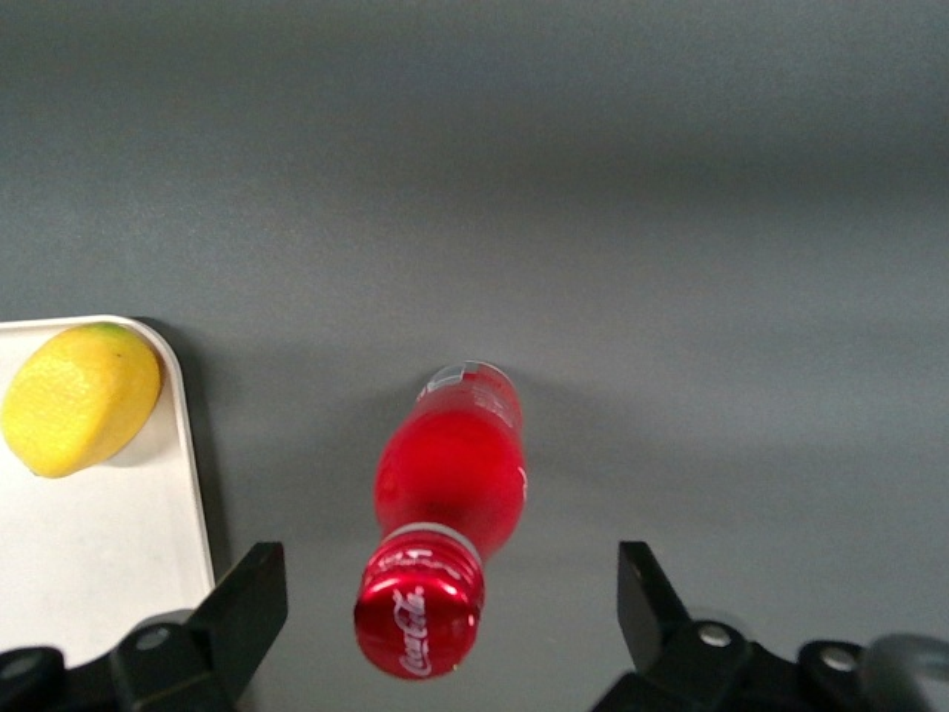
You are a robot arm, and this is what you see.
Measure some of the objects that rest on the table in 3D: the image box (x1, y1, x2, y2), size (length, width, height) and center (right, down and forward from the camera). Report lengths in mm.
1. red coca-cola bottle: [354, 362, 526, 679]; [46, 46, 177]; [-5, 35, 209] mm

